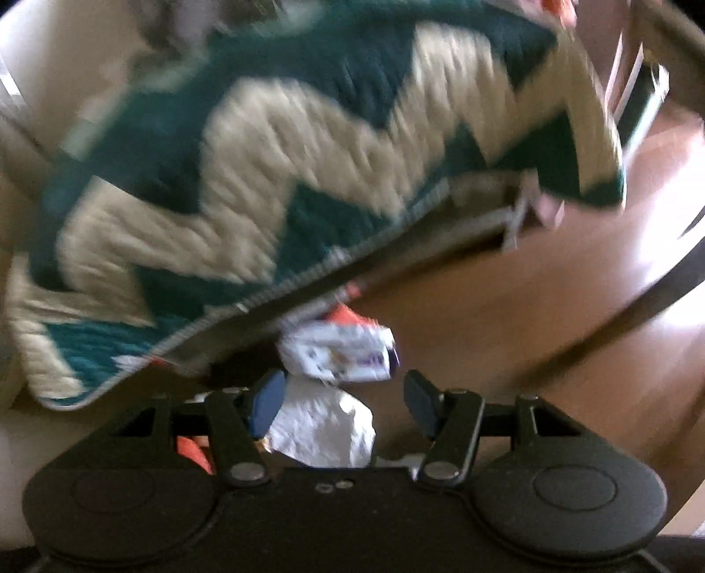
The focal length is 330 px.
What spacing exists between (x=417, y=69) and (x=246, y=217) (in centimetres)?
16.6

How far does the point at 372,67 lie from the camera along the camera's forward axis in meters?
0.181

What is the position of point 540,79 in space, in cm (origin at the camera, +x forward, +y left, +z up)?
(20.8, -17.5, 19.9)

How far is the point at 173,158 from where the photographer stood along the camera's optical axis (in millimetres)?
184

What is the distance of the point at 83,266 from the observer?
20.0 cm

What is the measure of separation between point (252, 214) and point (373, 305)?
31.3 centimetres

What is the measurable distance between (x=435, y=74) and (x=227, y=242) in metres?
0.203

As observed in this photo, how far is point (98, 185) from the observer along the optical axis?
0.177 meters

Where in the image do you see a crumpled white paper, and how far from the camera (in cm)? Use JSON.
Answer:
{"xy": [324, 430], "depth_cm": 45.4}

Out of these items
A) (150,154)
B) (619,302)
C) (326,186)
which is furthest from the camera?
(619,302)

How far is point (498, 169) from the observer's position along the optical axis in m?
0.335

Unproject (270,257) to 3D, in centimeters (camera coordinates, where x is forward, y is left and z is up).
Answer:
(28.0, 6.7, 3.6)

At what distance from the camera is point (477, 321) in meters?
0.472

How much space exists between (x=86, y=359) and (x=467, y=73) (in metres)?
0.456

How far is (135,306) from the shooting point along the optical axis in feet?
0.889

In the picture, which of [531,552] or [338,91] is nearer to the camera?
[531,552]

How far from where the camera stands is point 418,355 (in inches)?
18.61

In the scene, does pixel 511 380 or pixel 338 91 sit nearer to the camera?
pixel 338 91
